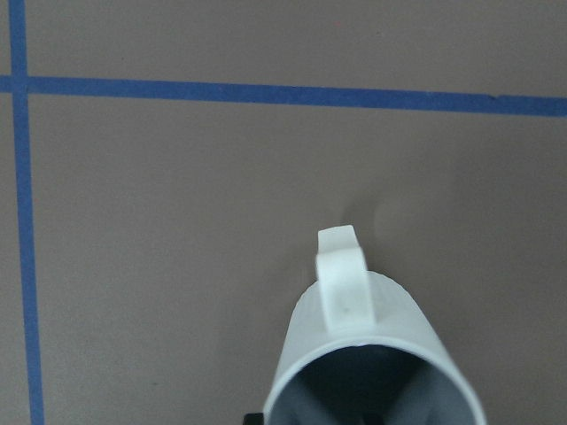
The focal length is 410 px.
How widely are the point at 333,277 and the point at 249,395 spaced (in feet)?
0.435

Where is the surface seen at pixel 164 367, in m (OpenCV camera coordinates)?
(-0.076, 0.098, 0.263)

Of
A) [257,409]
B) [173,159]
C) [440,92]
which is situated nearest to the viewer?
[440,92]

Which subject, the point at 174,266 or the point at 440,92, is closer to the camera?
the point at 440,92

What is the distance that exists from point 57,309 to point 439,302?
23.7 centimetres

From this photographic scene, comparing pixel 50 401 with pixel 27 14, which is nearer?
pixel 27 14

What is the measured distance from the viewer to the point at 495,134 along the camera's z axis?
219 millimetres

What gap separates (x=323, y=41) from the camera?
22.1cm

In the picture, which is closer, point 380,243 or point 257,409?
point 380,243

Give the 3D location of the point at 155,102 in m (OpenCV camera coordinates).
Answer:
(-0.073, -0.065, 0.236)

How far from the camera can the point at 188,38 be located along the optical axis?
228 mm

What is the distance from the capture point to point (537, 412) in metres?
0.241

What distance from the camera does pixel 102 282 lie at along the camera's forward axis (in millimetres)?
258

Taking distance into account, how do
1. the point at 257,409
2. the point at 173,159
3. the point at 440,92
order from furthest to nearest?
the point at 257,409
the point at 173,159
the point at 440,92

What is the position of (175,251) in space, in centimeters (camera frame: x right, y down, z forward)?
(-6.5, 2.2, 24.9)

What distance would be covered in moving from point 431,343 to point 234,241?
12.1cm

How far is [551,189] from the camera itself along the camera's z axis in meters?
0.220

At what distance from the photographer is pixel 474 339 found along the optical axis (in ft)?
0.781

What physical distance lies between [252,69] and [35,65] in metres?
0.128

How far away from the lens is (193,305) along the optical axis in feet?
0.832

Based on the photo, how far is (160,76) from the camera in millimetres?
233

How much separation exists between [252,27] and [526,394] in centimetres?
26.1

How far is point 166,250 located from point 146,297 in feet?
0.110
